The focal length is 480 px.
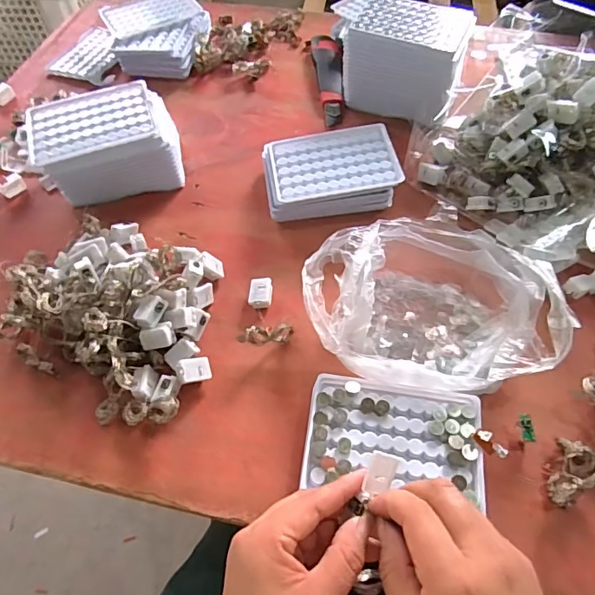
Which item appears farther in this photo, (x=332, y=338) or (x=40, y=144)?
(x=40, y=144)

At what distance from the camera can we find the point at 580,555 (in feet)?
1.108

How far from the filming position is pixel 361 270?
1.349 ft

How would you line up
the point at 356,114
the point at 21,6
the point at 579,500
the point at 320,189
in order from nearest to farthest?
the point at 579,500
the point at 320,189
the point at 356,114
the point at 21,6

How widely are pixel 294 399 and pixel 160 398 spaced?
0.110m

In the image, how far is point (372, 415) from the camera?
0.378 m

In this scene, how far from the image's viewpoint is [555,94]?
19.34 inches

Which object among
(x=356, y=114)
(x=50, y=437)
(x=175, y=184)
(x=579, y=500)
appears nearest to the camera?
(x=579, y=500)

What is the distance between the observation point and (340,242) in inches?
17.10

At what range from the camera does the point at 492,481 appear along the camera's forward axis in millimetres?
374

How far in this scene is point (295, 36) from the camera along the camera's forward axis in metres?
0.700

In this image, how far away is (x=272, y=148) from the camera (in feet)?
1.734

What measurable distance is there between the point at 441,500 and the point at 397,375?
0.420ft

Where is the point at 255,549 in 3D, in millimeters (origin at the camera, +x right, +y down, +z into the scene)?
(-23, 138, 268)

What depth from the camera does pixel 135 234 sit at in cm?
49.1

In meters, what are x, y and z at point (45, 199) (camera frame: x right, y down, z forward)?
(-0.288, -0.113, 0.552)

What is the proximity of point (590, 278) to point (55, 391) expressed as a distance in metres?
0.495

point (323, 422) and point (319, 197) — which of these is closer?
point (323, 422)

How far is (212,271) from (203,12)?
45.1 cm

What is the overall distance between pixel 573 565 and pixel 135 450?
1.089ft

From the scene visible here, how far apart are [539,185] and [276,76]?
372mm

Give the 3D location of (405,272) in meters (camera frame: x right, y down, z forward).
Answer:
(0.109, -0.025, 0.484)
